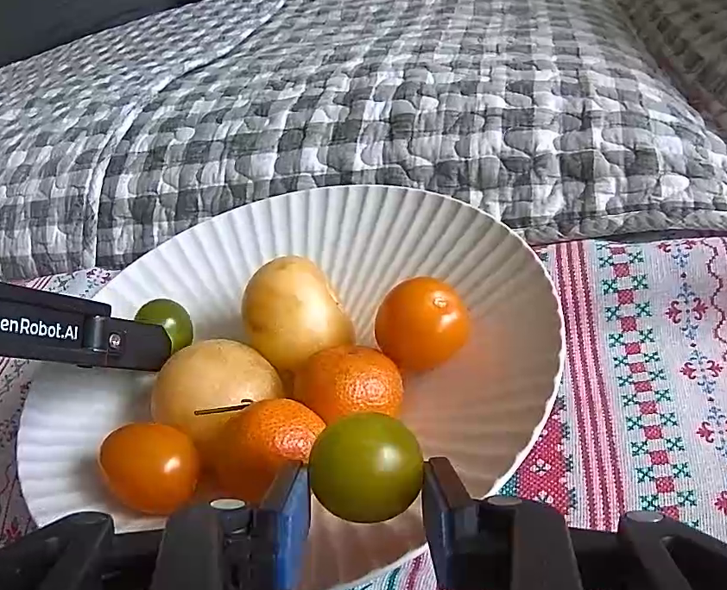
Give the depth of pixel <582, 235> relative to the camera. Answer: 10.6 in
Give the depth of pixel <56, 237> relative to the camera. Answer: 14.4 in
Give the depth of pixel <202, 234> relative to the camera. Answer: 12.1 in
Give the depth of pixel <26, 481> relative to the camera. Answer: 7.8 in
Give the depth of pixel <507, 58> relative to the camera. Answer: 14.4 in
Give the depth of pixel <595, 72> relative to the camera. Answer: 13.2 in
